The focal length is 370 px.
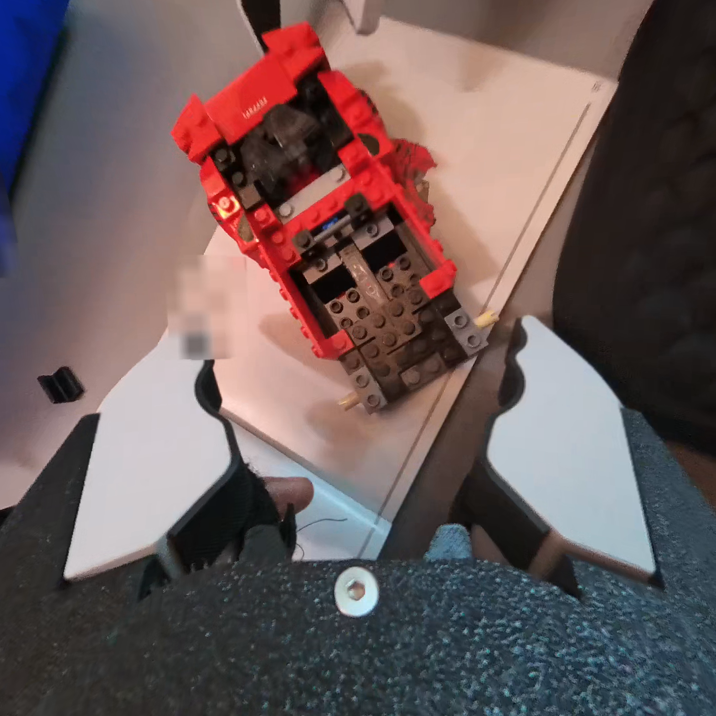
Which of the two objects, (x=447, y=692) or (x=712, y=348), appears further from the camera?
(x=712, y=348)

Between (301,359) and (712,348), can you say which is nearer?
(712,348)

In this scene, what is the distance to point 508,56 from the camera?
140 millimetres

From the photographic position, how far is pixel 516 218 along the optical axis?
139 mm

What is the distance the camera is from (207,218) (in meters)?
0.17

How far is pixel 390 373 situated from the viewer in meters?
0.14

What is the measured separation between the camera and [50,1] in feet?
0.55

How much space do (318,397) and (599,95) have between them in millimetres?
159

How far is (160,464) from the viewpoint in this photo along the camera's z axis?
74 millimetres

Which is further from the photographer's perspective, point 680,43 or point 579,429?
point 680,43

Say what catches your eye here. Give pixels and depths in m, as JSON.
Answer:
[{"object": "instruction sheet", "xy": [512, 126], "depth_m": 0.139}]

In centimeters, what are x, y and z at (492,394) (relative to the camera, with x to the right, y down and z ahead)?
(5.1, 1.3, 14.1)

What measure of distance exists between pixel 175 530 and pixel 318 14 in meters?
0.21

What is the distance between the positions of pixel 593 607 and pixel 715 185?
13.1cm

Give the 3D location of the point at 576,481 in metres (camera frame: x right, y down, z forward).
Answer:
(0.040, 0.022, 0.069)

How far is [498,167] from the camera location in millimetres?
140

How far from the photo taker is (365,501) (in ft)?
0.49

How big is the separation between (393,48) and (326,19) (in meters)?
0.04
